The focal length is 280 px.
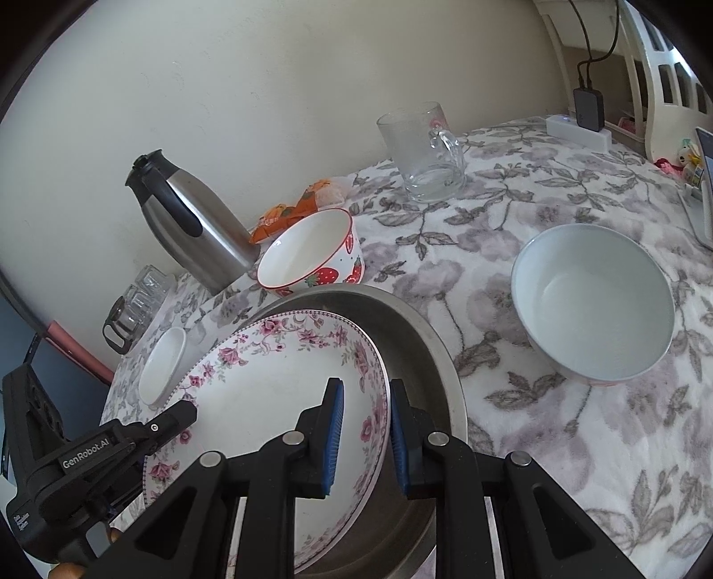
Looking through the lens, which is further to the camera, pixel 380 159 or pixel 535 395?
pixel 380 159

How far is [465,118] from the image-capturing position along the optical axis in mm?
415

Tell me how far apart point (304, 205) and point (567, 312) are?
378 millimetres

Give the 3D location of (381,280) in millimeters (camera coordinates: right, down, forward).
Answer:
(19, -33, 270)

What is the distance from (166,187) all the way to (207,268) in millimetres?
160

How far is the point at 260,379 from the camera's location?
189mm

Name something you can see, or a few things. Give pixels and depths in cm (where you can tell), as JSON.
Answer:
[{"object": "round white bowl", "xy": [592, 303], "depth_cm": 13.6}, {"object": "strawberry bowl", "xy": [311, 254], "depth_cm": 32.1}, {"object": "glass mug", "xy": [424, 151]}]

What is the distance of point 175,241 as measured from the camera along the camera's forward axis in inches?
13.67

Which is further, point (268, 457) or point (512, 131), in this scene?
point (512, 131)

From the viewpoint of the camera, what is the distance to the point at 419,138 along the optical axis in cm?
25.0

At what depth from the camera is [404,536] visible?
0.087m

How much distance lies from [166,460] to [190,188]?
1.218ft

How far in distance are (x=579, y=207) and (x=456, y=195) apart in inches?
5.94

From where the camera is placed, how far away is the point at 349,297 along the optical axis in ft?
0.631

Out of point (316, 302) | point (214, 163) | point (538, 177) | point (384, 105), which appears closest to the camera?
point (316, 302)

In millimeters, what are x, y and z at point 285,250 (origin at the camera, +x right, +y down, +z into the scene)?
(-89, -74, 305)

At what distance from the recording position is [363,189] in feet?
1.364

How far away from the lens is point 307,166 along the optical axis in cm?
49.7
